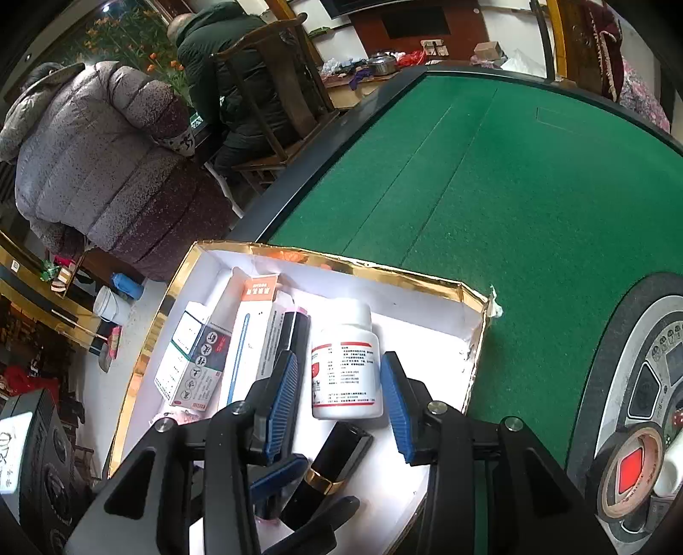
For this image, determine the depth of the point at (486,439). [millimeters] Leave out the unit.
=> 63
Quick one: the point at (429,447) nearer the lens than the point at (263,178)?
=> Yes.
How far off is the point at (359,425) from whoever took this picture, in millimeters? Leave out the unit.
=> 133
